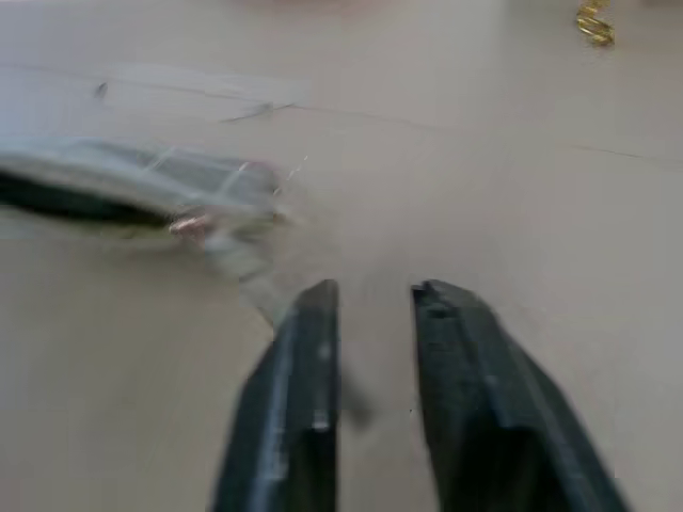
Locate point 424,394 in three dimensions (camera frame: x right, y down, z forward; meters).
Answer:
(0.016, 0.026, 0.078)

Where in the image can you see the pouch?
(139, 193)

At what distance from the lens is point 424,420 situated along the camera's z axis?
0.080 meters

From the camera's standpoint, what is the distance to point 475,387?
6.2cm

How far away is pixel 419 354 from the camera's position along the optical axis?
0.080 metres

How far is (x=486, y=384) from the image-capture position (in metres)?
0.062

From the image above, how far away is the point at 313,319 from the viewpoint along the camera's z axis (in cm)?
7.5

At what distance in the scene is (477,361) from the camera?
0.065 meters

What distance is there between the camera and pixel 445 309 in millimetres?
79

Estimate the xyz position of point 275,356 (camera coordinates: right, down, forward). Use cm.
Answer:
(-1.0, 1.6, 6.7)

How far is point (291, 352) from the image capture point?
67mm
